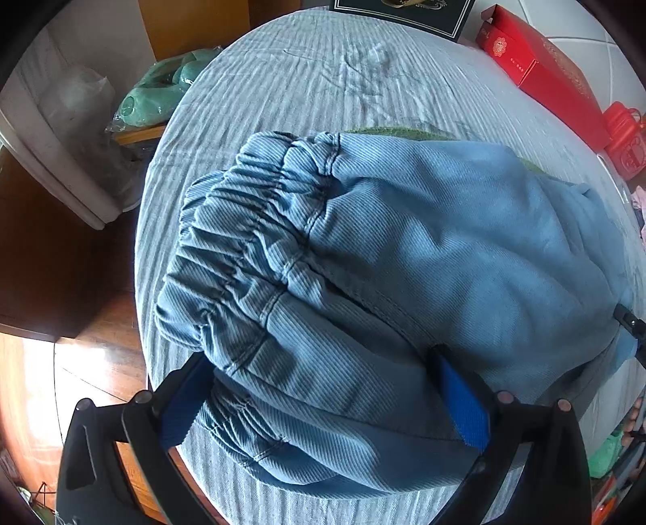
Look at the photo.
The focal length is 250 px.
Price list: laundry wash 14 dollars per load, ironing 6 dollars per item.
Distance of the point at column 434, row 124 from the lens (metres)? Digits only.
0.179
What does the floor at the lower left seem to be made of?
It seems to be made of glossy brown wood or a wood-look material.
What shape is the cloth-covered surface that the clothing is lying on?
Rounded, like an oval
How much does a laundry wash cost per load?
A laundry wash costs 14 dollars per load.
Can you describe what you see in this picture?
A bunched-up blue ribbed garment with a gathered elastic edge lies on a rounded surface covered in pale striped cloth, with black gripper parts in front and a red box near the top right.
